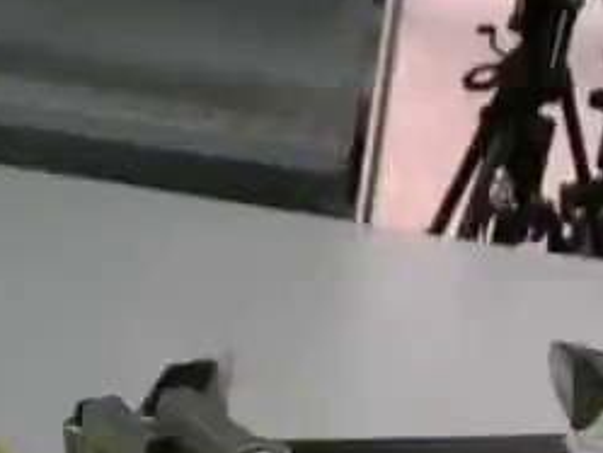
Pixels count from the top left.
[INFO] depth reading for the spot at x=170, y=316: 0.51 m.
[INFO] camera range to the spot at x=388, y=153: 1.63 m.
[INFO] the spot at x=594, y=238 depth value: 1.25 m.
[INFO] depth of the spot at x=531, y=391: 0.47 m.
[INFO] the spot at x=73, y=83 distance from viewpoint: 1.33 m.
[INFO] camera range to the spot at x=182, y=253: 0.60 m.
